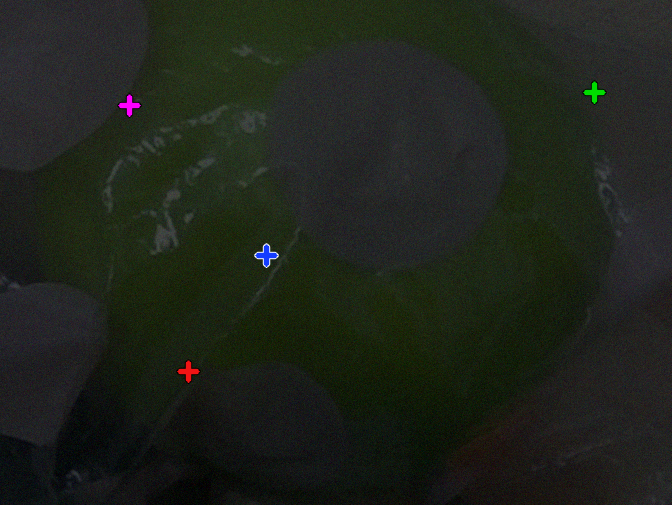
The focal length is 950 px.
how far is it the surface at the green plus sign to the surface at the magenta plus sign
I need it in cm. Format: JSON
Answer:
{"answer_cm": 9.3}
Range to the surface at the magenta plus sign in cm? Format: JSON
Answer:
{"answer_cm": 10.9}
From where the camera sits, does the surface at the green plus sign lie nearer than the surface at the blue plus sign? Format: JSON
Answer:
{"answer": false}
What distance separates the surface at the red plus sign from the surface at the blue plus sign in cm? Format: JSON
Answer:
{"answer_cm": 1.6}
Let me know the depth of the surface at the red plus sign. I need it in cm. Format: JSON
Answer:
{"answer_cm": 10.8}
